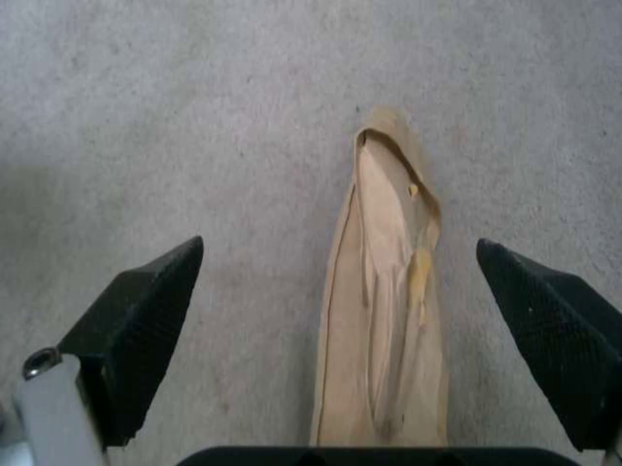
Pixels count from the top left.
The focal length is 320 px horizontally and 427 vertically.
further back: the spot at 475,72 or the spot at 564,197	the spot at 475,72
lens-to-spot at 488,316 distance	0.205 metres
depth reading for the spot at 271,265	0.216 metres
